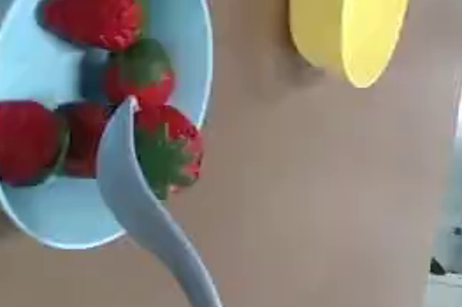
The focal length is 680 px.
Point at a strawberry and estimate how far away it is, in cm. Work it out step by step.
Pixel: (99, 11)
Edges: (46, 2), (142, 13)
Span in the image = sqrt((142 - 46)^2 + (13 - 2)^2) = 97 px
True span: about 3.6 cm
Distance = focal length * true span / span in the image = 680 * 3.6 / 97 = 25.2 cm
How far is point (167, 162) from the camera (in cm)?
27.0
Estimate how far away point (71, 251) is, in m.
0.322
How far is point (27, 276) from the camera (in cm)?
30.0
